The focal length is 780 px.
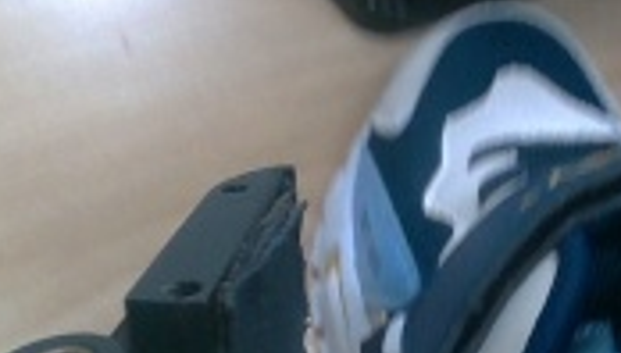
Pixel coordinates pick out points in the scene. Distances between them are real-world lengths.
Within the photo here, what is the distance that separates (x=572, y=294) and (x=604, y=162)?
0.02 metres

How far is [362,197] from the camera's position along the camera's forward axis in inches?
7.49

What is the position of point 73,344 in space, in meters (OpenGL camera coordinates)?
(-0.022, -0.016, -0.078)

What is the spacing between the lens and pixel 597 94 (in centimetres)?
20.6

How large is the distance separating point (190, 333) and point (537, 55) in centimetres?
15.7

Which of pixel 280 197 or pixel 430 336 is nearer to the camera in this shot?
pixel 280 197

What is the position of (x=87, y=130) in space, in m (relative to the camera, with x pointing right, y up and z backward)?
(-0.063, 0.013, -0.238)

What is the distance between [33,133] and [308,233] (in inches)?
3.25

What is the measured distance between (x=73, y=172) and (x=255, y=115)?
55 millimetres

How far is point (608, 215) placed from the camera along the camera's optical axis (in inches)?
4.32

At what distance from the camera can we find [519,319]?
4.39 inches

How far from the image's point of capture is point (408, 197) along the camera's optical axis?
0.564ft

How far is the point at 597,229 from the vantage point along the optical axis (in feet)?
0.37

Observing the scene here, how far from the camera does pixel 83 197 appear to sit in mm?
223

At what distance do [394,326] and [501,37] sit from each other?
100 millimetres

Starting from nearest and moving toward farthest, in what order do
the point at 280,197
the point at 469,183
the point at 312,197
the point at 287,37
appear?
the point at 280,197
the point at 469,183
the point at 312,197
the point at 287,37

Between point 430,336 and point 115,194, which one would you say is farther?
point 115,194

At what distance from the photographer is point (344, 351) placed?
184 millimetres

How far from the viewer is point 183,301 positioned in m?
0.08

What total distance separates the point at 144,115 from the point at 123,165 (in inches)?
0.77

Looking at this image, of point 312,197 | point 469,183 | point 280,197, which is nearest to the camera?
point 280,197

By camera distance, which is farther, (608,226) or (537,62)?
(537,62)

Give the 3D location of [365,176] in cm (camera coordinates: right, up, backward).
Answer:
(1.4, 0.0, -19.3)
